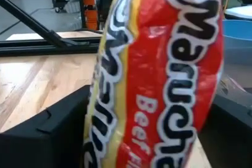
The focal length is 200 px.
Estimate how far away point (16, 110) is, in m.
0.339
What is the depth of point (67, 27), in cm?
307.4
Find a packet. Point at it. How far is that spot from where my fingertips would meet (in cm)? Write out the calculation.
Where the fingertips would meet: pixel (138, 91), depth ~ 10.9 cm
Packet: pixel (168, 51), depth ~ 6.2 cm
Forward = object depth - fingertip depth = 6.2 - 10.9 = -4.7 cm
Right of the fingertips ~ 0.5 cm
Down from the fingertips ~ -2.0 cm
Straight-line distance = sqrt(forward**2 + right**2 + down**2) = sqrt((-4.7)**2 + 0.5**2 + (-2.0)**2) = 5.1 cm
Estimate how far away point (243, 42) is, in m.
0.395
